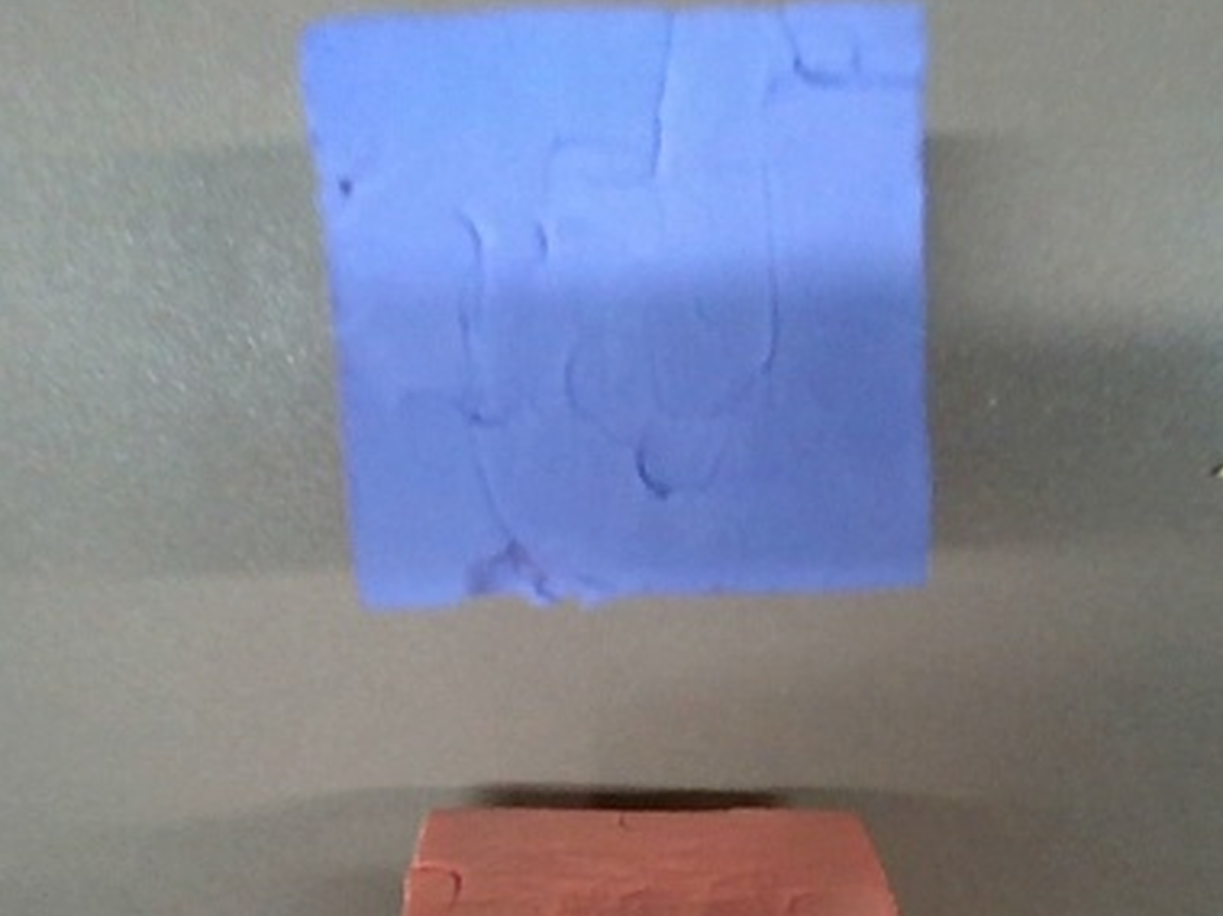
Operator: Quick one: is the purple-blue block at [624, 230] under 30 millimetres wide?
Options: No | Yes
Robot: No
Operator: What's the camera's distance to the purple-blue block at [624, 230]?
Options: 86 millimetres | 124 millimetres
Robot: 124 millimetres
